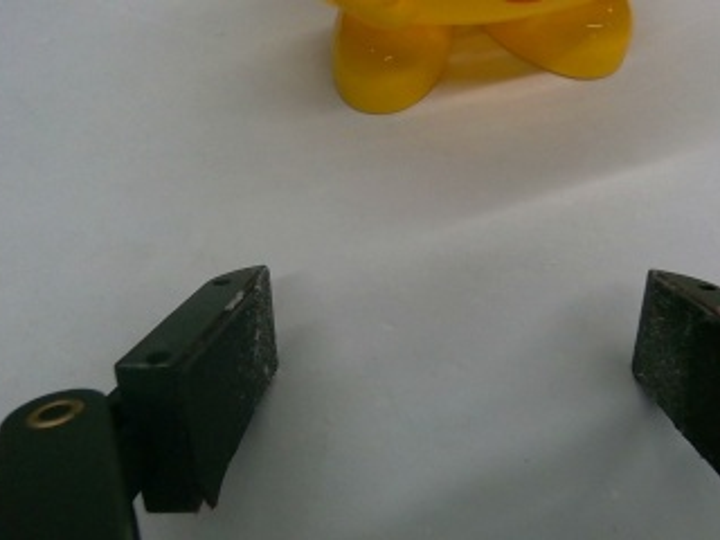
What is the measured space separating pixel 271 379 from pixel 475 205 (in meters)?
0.06

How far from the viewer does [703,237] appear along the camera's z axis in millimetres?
111

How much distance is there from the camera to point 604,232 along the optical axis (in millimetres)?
114

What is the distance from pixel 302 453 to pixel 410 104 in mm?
95

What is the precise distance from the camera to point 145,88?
14.8cm

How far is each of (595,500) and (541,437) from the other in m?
0.01

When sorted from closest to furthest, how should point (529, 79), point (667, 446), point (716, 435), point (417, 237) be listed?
point (716, 435)
point (667, 446)
point (417, 237)
point (529, 79)

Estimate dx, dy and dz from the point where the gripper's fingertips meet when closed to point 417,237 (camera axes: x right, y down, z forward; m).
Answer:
(-0.007, -0.015, 0.005)

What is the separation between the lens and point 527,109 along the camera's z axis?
13.4 cm

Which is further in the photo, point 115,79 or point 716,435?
point 115,79

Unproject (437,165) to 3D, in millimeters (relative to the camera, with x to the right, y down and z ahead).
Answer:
(21, -27, 127)

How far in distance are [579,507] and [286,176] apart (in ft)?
0.33

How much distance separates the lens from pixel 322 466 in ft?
0.31

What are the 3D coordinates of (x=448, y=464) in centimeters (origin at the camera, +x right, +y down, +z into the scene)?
(1.7, 3.7, 9.2)

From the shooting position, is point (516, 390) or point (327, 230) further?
point (327, 230)

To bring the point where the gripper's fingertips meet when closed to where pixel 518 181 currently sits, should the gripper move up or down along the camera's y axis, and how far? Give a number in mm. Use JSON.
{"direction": "up", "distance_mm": 30}

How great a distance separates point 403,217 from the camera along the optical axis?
12.0 centimetres

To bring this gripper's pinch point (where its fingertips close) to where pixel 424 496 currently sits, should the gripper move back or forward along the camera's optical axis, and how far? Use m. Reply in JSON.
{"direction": "back", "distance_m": 0.022}

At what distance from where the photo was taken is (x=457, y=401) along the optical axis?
98 mm

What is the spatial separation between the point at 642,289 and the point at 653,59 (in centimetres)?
8.1

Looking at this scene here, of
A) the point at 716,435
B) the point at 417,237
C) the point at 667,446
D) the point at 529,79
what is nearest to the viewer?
the point at 716,435

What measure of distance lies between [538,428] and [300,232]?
69 mm

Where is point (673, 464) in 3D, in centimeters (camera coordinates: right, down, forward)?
(6.0, 3.8, 8.8)

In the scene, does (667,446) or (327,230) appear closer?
(667,446)

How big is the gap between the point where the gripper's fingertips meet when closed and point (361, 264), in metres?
0.02

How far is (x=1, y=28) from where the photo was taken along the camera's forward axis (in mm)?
165

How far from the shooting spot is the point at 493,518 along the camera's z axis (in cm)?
8.7
